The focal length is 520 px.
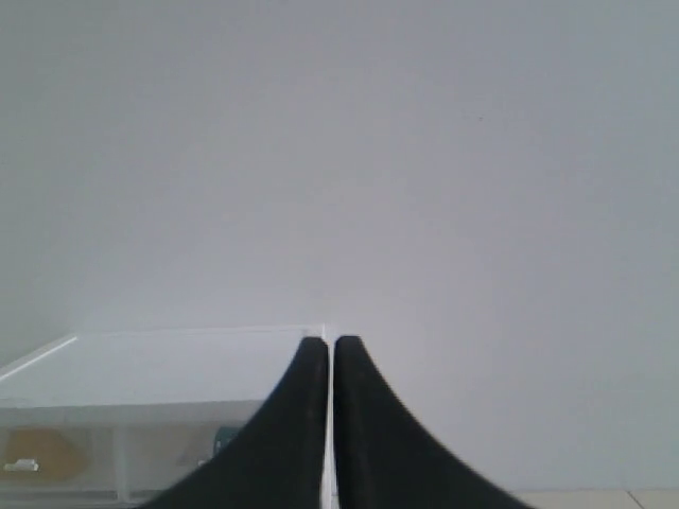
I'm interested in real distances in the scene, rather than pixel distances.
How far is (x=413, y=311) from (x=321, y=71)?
0.302m

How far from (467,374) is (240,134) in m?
0.399

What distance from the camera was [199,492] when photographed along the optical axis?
0.061 metres

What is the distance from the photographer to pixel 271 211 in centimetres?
62.0

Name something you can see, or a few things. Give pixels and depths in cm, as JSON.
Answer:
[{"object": "sponge", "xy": [42, 454], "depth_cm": 47.9}]

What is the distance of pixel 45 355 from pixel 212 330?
191mm

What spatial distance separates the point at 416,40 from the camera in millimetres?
584

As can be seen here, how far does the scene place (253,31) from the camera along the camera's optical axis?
1.904 feet

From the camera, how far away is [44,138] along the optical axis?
608 millimetres

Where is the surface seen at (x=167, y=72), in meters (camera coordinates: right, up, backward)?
(-0.192, 0.181, -0.590)

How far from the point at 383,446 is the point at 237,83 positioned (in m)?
0.568

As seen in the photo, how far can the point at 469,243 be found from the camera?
62.3 centimetres

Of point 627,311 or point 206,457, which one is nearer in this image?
point 206,457

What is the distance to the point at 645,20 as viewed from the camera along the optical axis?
0.577m

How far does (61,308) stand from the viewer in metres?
0.643

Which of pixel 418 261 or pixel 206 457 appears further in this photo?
pixel 418 261

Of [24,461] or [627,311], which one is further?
[627,311]

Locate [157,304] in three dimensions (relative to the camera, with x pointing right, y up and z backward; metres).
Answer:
(-0.220, -0.087, -0.641)
